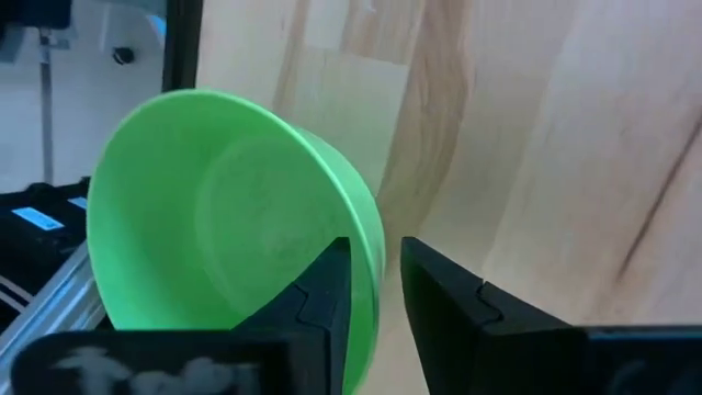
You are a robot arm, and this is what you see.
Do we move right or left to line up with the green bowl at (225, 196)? left
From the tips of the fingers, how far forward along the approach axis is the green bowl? 5.3 cm
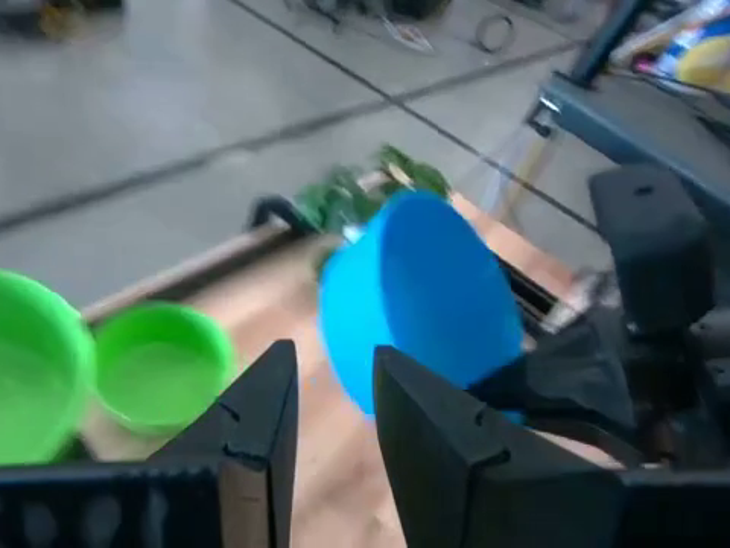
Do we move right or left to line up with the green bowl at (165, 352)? left
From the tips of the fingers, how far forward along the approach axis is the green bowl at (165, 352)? 31.4 cm
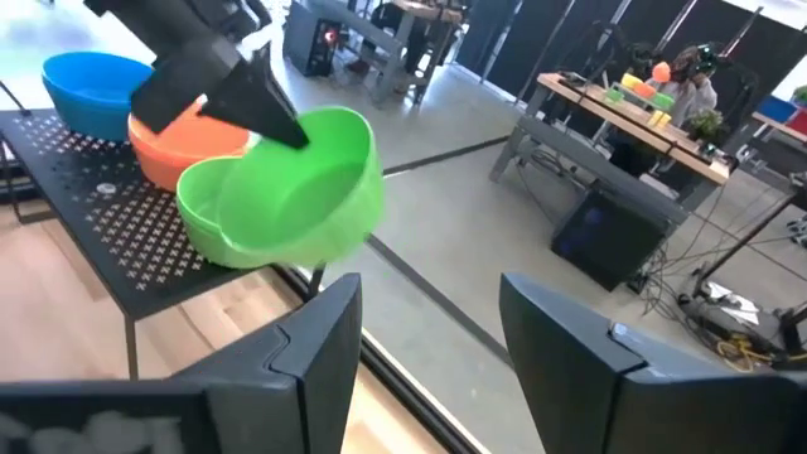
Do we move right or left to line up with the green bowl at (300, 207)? left
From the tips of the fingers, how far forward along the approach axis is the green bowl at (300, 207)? 20.4 cm
